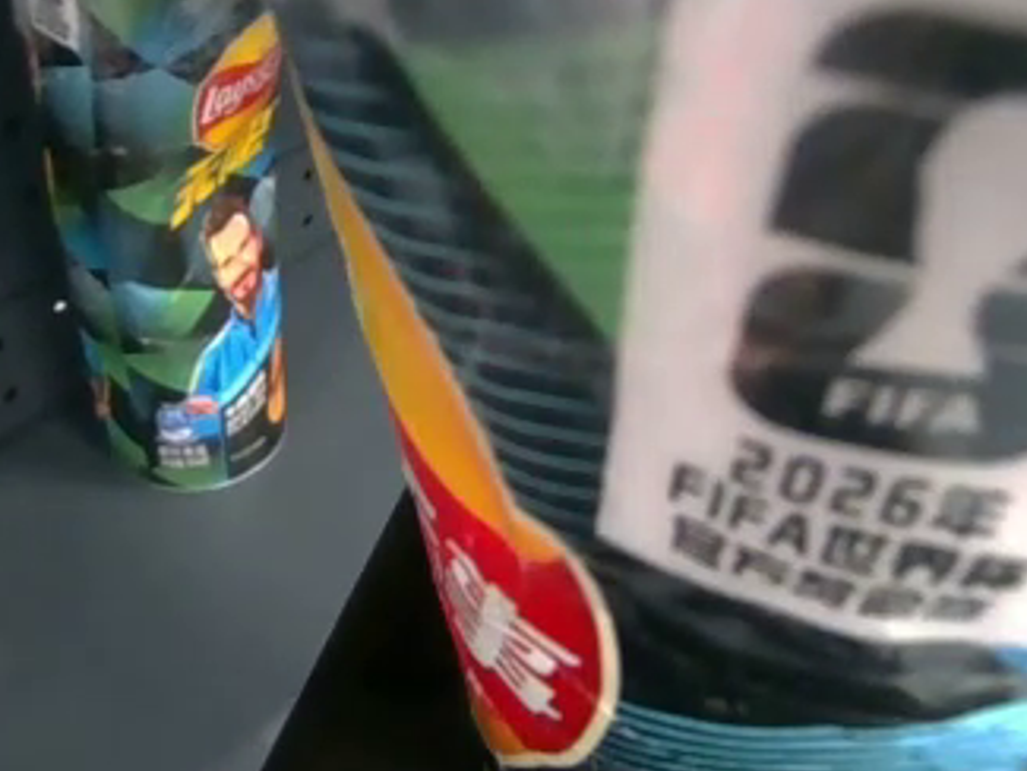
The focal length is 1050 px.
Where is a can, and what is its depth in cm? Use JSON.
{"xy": [143, 20], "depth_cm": 23.4}
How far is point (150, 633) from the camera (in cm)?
33.3
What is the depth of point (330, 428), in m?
0.41
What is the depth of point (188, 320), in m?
0.30
